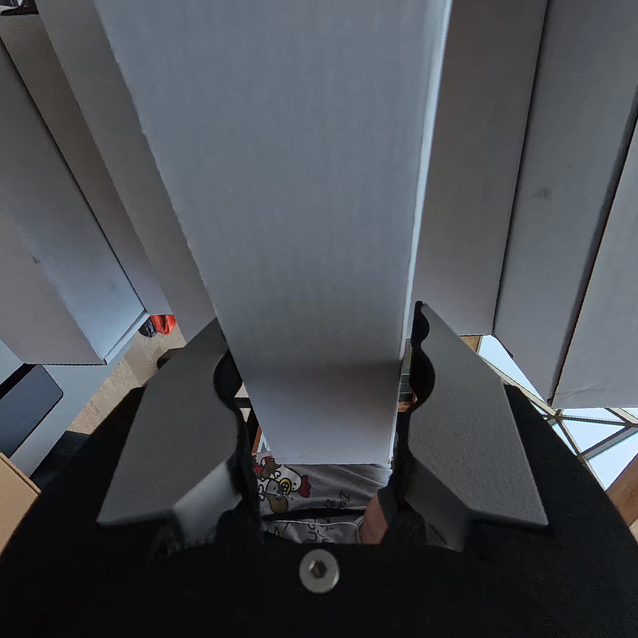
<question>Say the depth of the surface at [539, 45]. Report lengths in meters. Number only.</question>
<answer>0.120</answer>
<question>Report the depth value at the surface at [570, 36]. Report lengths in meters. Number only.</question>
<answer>0.109</answer>
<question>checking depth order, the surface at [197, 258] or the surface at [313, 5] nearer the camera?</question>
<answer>surface at [313, 5]</answer>
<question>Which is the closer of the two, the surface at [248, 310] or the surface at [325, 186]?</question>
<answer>surface at [325, 186]</answer>
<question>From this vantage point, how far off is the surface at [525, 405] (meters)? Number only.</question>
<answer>0.081</answer>
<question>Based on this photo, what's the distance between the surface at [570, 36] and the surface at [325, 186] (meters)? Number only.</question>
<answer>0.107</answer>
